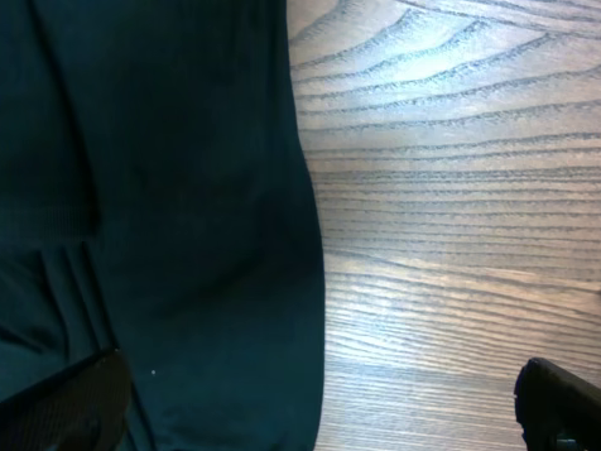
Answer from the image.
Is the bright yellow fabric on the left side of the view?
The fabric there is dark, not yellow.
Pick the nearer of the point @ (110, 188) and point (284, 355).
The point @ (110, 188).
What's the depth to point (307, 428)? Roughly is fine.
Roughly 255 millimeters.
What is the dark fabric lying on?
A wood-grain surface
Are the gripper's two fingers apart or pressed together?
Apart
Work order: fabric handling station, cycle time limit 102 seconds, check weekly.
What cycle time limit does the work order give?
The work order gives a cycle time limit of 102 seconds.
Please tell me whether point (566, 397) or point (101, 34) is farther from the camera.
Point (101, 34).
